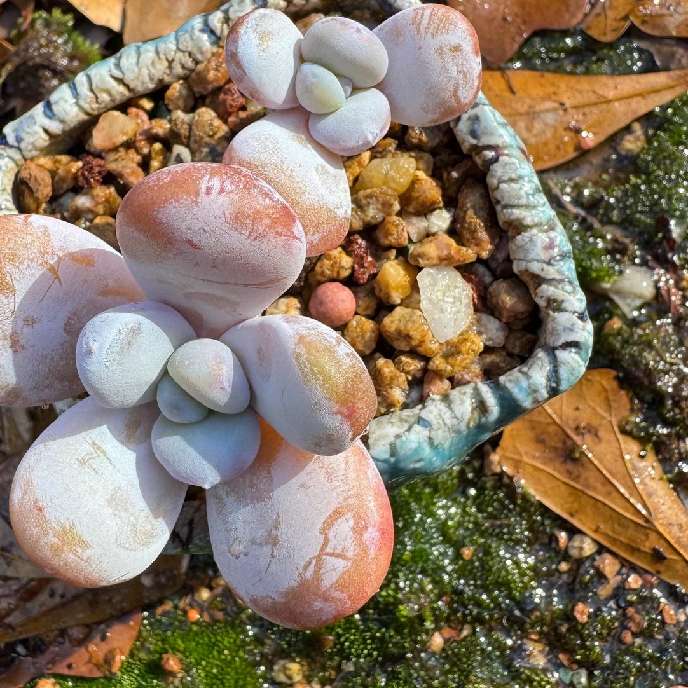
Query: Tell me how wide the ceramic pot near x=477, y=138 is. I need it in centimetres. Return JSON.
Result: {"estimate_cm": 10.0}
Query: Roughly how far is the pink succulent leaf near x=14, y=306 from the succulent rosette near x=169, y=392 in the actual scene in centimetres? Return JSON.
Result: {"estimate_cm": 2.9}
